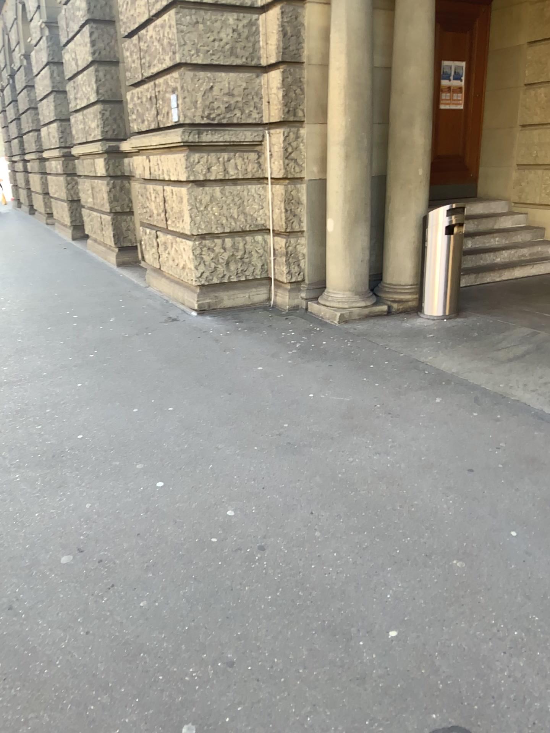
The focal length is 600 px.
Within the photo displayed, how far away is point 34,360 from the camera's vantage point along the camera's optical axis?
15.7 ft

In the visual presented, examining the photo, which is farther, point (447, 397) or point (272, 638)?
point (447, 397)

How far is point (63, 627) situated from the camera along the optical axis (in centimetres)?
207

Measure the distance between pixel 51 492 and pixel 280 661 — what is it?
60.3 inches

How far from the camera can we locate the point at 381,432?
11.4ft

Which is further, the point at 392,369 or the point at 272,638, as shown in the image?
the point at 392,369

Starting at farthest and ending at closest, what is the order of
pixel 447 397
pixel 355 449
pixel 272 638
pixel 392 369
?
pixel 392 369
pixel 447 397
pixel 355 449
pixel 272 638

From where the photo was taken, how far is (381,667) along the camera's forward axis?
1.89 metres

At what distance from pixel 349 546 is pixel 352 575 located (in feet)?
0.59

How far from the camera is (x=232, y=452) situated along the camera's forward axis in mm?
3307

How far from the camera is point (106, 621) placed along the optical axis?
6.86 feet

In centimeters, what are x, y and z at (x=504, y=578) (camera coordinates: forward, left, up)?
(227, -86, -83)

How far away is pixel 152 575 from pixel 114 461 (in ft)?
3.37

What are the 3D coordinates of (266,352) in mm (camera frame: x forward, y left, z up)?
(4930, 60, 51)

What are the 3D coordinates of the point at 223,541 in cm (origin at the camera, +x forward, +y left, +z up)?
(253, 21, -76)

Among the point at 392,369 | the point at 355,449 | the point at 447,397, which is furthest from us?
the point at 392,369

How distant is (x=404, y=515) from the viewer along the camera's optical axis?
8.80 ft

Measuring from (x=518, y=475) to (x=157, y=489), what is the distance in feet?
5.80

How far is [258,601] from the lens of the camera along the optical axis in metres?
2.18

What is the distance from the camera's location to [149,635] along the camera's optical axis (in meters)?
2.03

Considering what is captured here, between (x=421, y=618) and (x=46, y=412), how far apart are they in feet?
8.88

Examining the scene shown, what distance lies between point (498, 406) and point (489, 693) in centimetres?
219
